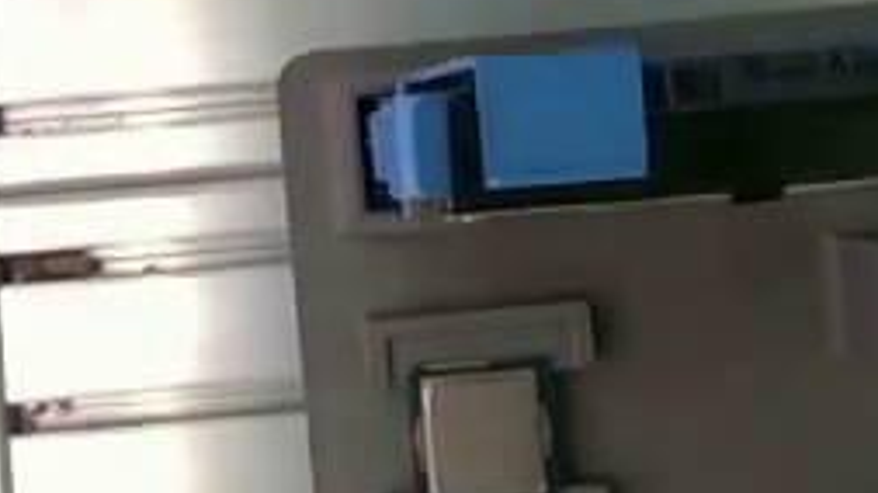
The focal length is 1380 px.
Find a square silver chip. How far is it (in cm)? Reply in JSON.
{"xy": [484, 421], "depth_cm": 35.0}
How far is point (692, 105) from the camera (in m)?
0.22
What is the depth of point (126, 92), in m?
0.38
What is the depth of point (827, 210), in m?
0.37
